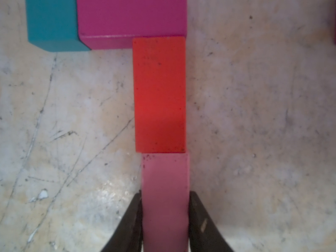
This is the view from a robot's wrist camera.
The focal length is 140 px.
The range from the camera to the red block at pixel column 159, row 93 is 79 millimetres.
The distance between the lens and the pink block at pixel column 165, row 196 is 83 millimetres.
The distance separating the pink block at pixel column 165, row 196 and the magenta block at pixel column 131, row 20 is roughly 95 millimetres.
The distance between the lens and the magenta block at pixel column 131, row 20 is 76 millimetres.
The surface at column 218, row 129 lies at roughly 96 millimetres from the camera.
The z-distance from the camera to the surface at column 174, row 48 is 78 millimetres.
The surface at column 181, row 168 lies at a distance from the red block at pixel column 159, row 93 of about 42 millimetres.
